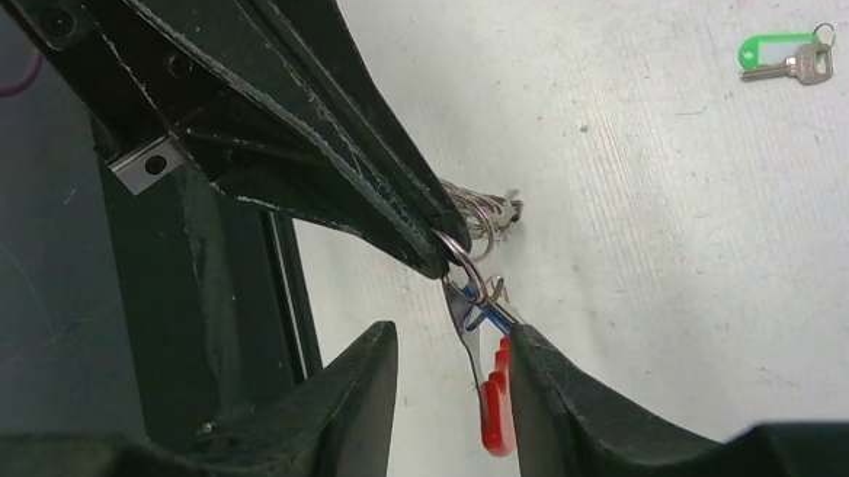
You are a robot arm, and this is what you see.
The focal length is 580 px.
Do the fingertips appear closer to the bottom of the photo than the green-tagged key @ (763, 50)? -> yes
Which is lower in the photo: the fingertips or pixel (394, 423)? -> pixel (394, 423)
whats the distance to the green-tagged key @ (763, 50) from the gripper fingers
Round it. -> 13 in
